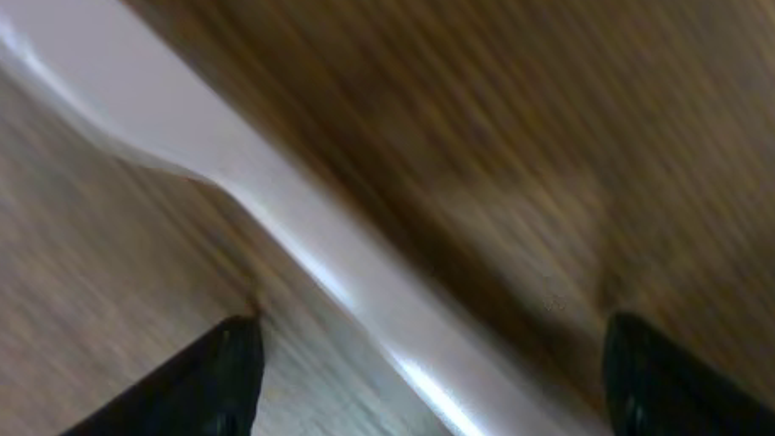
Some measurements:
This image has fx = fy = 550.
In the end effector frame, the vertical misalignment between the approach axis and the white plastic spatula is 49mm up.
The left/right displacement of the white plastic spatula relative to the tool tip is 61mm to the left.
Relative to the camera, the white plastic spatula sits at a depth of 92mm.
